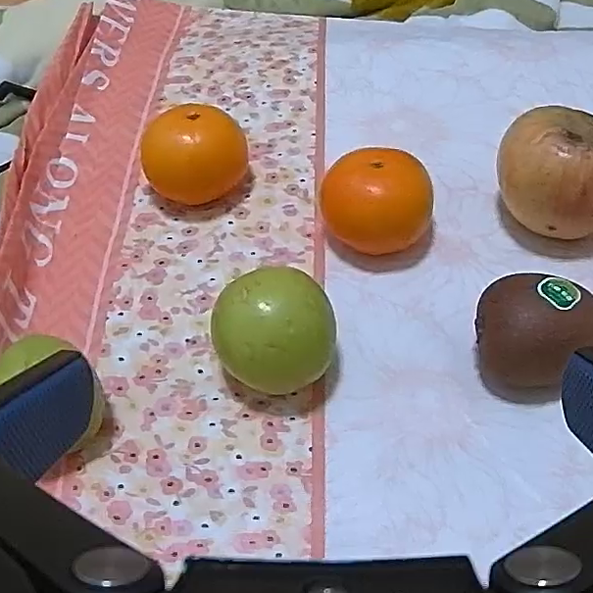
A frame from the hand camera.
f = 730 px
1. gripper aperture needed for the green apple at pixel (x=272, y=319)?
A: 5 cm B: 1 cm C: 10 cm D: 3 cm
A
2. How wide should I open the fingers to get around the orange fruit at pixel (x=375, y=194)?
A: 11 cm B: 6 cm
B
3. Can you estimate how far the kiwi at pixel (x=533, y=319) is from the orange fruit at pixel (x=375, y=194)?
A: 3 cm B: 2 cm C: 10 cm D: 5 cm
C
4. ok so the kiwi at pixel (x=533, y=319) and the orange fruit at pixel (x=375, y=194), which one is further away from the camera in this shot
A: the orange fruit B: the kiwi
A
